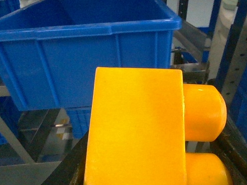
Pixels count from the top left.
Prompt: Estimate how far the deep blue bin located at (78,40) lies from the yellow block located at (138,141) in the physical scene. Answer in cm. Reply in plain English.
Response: Roughly 28.2 centimetres.

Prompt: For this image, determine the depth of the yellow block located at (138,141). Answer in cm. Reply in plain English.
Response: Its depth is about 7.2 centimetres.

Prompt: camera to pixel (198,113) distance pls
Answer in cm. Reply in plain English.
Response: Approximately 7.8 centimetres.

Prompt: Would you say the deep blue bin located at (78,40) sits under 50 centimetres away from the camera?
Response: Yes

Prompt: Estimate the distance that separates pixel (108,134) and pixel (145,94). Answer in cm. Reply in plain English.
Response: My estimate is 2.1 centimetres.

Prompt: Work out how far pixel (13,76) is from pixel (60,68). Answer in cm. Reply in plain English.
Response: approx 8.5 centimetres

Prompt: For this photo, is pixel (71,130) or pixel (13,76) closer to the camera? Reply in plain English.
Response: That's pixel (13,76).

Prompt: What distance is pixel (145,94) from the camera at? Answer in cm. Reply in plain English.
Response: 7.9 centimetres.

